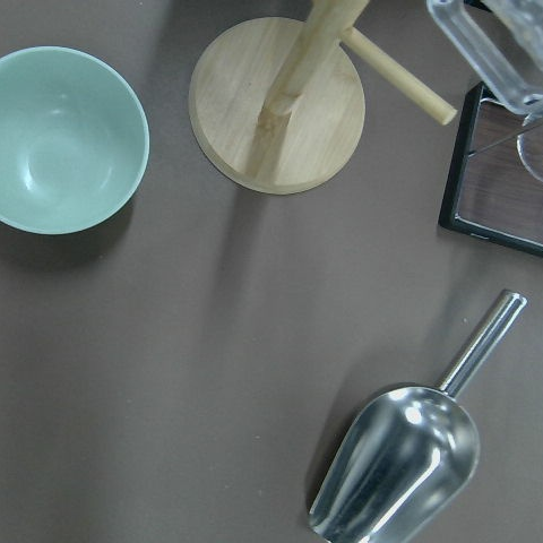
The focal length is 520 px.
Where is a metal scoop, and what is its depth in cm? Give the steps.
Location: (407, 455)
Endpoints: (394, 389), (474, 469)
Apparent span = sqrt((474 - 394)^2 + (469 - 389)^2) = 113 px
Physical span ≈ 8.8 cm
Depth = focal length * physical span / apparent span = 520 * 8.8 / 113 = 40.5 cm
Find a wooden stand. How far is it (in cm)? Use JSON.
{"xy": [277, 93], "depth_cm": 39.6}
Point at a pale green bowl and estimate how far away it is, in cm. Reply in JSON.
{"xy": [51, 141], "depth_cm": 41.3}
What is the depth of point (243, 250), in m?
0.429
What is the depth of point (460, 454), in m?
0.405
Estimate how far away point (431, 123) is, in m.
0.458
